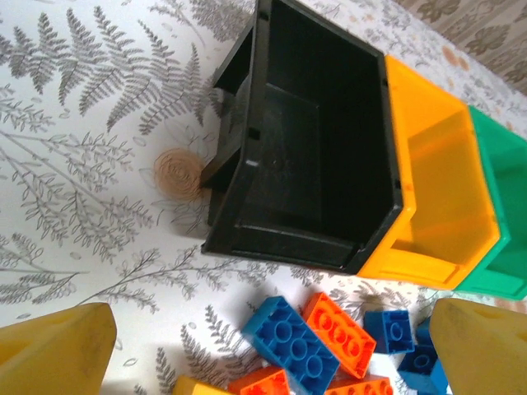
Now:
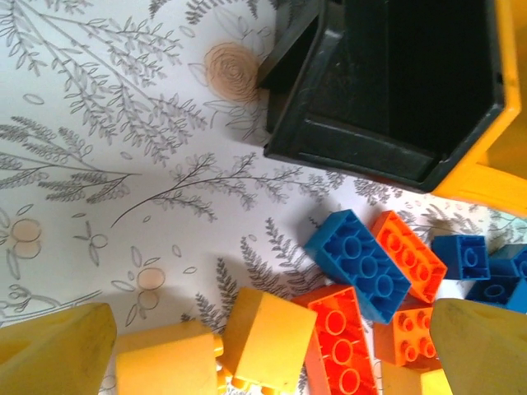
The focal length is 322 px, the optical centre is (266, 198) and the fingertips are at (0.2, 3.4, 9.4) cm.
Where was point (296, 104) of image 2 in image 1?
[226, 213]
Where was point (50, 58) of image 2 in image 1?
[11, 171]
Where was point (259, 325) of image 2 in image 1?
out of view
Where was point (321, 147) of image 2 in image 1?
[252, 245]
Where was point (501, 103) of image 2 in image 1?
[400, 204]
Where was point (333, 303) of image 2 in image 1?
[267, 386]
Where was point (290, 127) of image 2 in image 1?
[222, 231]
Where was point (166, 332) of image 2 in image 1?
out of view
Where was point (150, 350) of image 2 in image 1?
out of view
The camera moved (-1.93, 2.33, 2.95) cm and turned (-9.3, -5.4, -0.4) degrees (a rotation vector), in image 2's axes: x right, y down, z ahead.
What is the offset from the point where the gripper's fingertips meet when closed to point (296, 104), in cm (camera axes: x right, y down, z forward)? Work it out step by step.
In image 1: (226, 213)
Lens distortion: small
With the camera's turn undone = (226, 213) rotated by (9.3, 5.4, 0.4) degrees = (257, 160)
Shift in y = 160 - 104 = 56 px
Pixels from centre = 160 - 198 = -38 px
Depth = (focal length * move down - pixels from centre * move ahead) / shift = (322 * 2.33 - (-38) * 2.95) / 56 = (750.26 - (-112.1)) / 56 = 862.36 / 56 = 15.4 cm
Right of the camera = (x - centre x) * depth / focal length = (296 - 266) * 15.4 / 322 = 1.4 cm
Down from the camera = (y - centre y) * depth / focal length = (104 - 198) * 15.4 / 322 = -4.5 cm
From the fingertips = (right, down, depth) - fingertips = (1.4, -4.5, 15.4) - (0.2, 3.4, 9.4) = (1.2, -7.9, 6.0) cm
Between the fingers? no
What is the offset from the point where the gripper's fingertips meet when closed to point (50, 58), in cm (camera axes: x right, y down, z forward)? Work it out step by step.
In image 1: (11, 171)
Lens distortion: small
With the camera's turn undone = (11, 171) rotated by (9.3, 5.4, 0.4) degrees = (52, 119)
Shift in y = 119 - 58 = 61 px
Pixels from centre = 119 - 198 = -79 px
Depth = (focal length * move down - pixels from centre * move ahead) / shift = (322 * 2.33 - (-79) * 2.95) / 61 = (750.26 - (-233.05)) / 61 = 983.31 / 61 = 16.1 cm
Right of the camera = (x - centre x) * depth / focal length = (50 - 266) * 16.1 / 322 = -10.8 cm
Down from the camera = (y - centre y) * depth / focal length = (58 - 198) * 16.1 / 322 = -7.0 cm
From the fingertips = (right, down, depth) - fingertips = (-10.8, -7.0, 16.1) - (0.2, 3.4, 9.4) = (-11.0, -10.4, 6.7) cm
Between the fingers? no
